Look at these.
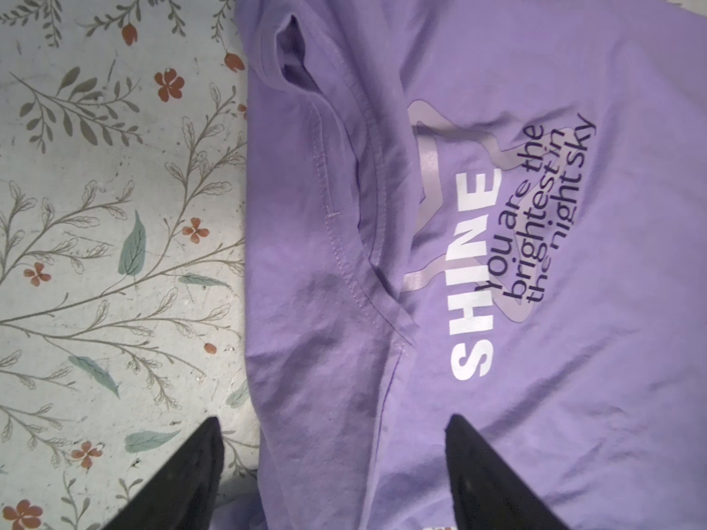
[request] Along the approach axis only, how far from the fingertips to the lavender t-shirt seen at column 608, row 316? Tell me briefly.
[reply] 139 millimetres ahead.
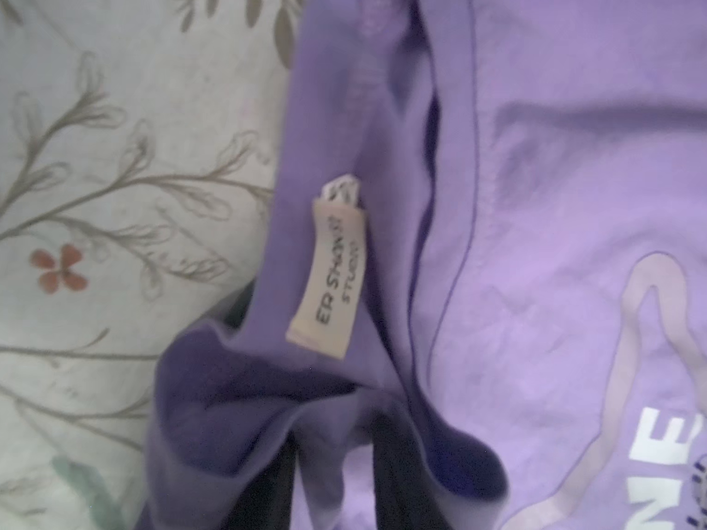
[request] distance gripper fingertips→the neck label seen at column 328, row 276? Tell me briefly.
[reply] roughly 47 millimetres
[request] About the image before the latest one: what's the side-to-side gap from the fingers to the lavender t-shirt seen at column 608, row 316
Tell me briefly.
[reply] About 225 millimetres right, I think.
